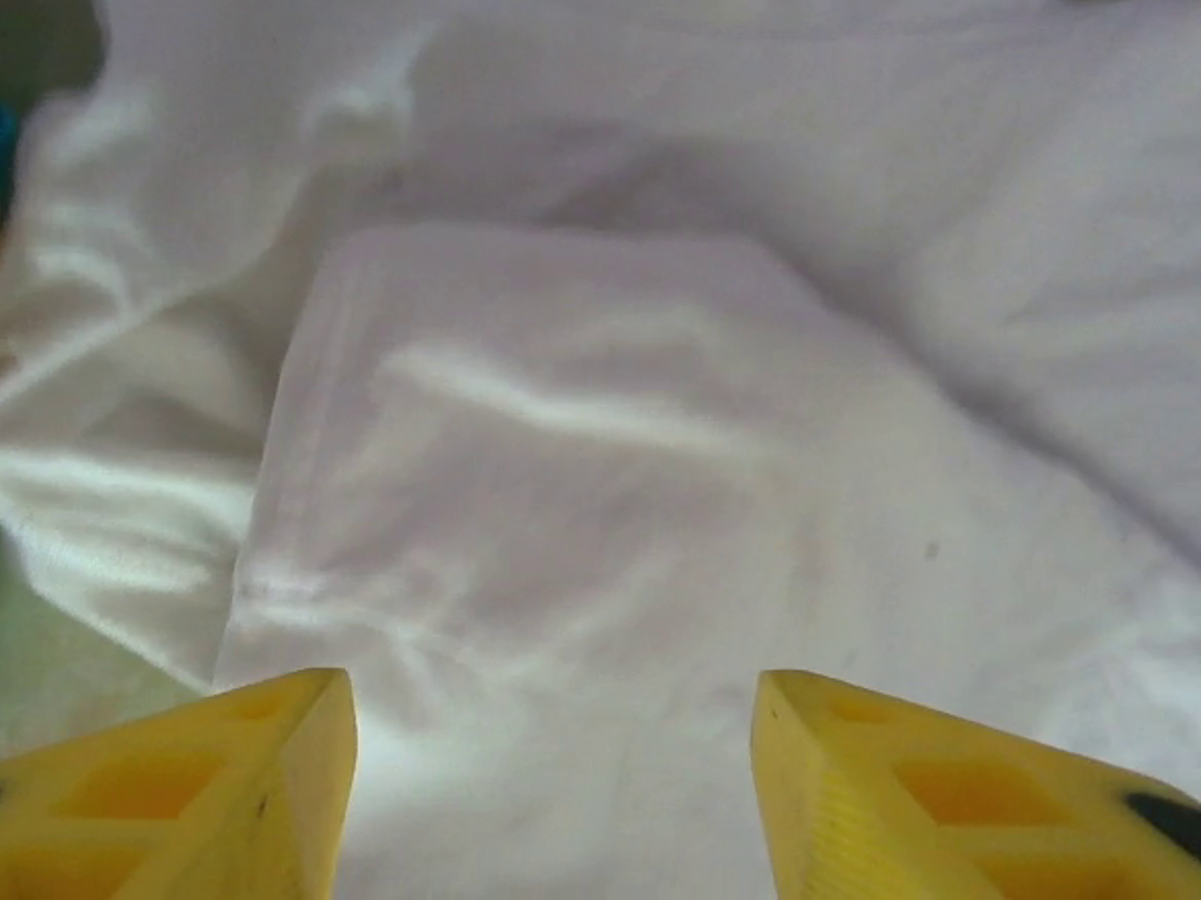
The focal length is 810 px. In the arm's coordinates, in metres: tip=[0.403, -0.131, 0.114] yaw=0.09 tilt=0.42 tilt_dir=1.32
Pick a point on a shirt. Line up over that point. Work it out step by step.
Shirt: at (543, 469)
Spot straight below the gripper: (498, 494)
Error right in the picture ≈ 0.010 m
Error up in the picture ≈ 0.005 m
Picture right, in the arm's axes = (cos(yaw), sin(yaw)) = (cos(0.09), sin(0.09)) = (0.996, 0.090)
Picture up, in the arm's axes = (-sin(yaw), cos(yaw)) = (-0.090, 0.996)
Move = error right × picture right + error up × picture up = 0.010 × (0.996, 0.090) + 0.005 × (-0.090, 0.996) = (0.010, 0.006) m
New position = tip + move = (0.403, -0.131) + (0.010, 0.006) = (0.413, -0.125) m
Distance to move = √(0.010² + 0.006²) = 0.012 m
Lined up already (within 0.02 m)? 0.012 < 0.02, so yes
